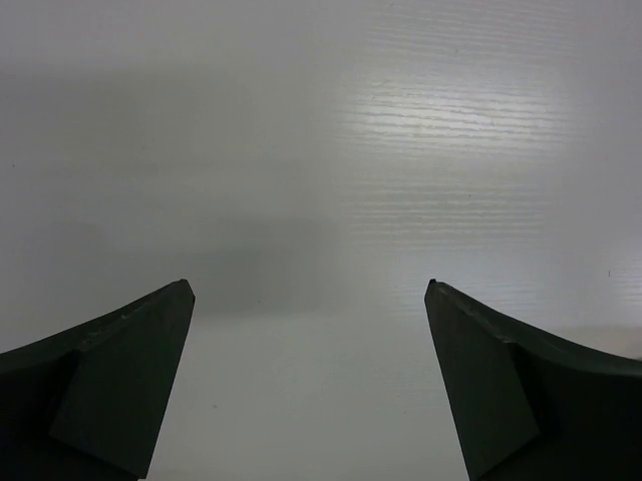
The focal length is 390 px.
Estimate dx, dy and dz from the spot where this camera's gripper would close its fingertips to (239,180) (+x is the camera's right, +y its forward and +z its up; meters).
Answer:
(-0.043, 0.079, 0.053)

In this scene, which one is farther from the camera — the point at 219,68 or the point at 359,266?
the point at 359,266

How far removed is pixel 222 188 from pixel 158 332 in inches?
4.83

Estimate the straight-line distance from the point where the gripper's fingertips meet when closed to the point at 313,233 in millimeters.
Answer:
95

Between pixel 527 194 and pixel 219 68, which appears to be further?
pixel 527 194

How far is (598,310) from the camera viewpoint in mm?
276

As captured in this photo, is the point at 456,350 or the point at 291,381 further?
the point at 291,381

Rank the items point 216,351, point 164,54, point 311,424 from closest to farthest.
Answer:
1. point 164,54
2. point 216,351
3. point 311,424

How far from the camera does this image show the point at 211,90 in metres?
0.21

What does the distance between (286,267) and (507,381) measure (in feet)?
0.57

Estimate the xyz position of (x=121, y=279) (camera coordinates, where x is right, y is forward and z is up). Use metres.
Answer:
(-0.124, 0.239, -0.023)

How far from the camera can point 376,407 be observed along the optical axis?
0.28m

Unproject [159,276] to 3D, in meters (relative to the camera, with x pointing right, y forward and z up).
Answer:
(-0.101, 0.241, -0.022)

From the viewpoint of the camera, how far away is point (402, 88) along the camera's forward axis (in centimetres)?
22.1

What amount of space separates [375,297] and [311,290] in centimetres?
4.2

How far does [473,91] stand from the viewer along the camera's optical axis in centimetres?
22.4

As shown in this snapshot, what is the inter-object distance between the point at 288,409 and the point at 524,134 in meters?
0.24

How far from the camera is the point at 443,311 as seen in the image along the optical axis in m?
0.13

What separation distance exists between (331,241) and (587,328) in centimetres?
19.8

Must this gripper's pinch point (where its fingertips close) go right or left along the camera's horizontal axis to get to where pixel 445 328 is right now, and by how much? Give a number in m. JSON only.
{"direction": "right", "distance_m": 0.046}

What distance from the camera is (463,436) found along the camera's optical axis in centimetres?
11.3

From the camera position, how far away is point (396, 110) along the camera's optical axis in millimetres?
224

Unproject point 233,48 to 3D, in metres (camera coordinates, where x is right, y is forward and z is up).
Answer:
(-0.049, 0.207, 0.102)

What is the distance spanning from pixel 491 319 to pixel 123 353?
9.5 cm

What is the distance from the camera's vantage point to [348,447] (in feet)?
0.96

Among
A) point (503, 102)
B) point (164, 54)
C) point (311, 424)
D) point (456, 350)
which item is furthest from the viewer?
point (311, 424)

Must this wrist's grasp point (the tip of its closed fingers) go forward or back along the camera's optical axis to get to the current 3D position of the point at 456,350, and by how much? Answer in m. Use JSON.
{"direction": "back", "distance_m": 0.033}
